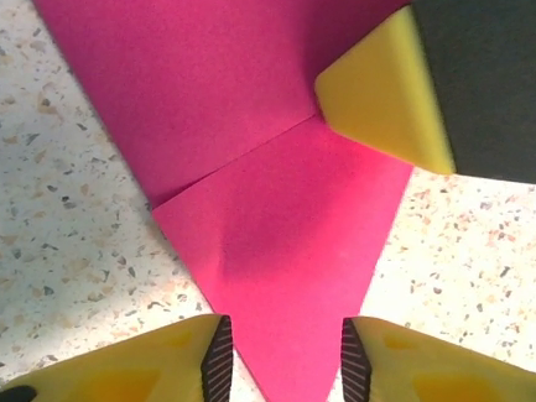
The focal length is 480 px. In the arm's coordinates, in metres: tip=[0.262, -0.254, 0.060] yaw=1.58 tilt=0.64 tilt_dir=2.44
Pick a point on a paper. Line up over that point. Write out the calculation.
Paper: pixel (256, 51)
Where the gripper would land: (212, 280)
Offset right in the image: about 0.012 m
Offset up in the image: about 0.067 m
Image right, in the arm's axes = (cos(yaw), sin(yaw)) = (cos(1.58), sin(1.58)) = (-0.009, 1.000)
Image up, in the arm's axes = (-sin(yaw), cos(yaw)) = (-1.000, -0.009)
Move = offset right * image right + offset up * image up = 0.012 * (-0.009, 1.000) + 0.067 * (-1.000, -0.009) = (-0.067, 0.011) m
Target = tip + move = (0.262, -0.254) + (-0.067, 0.011) = (0.195, -0.243) m
Distance to move = sqrt((-0.067)^2 + 0.011^2) = 0.068 m
Lined up before the move (within 0.02 m)? 0.068 >= 0.02, so no
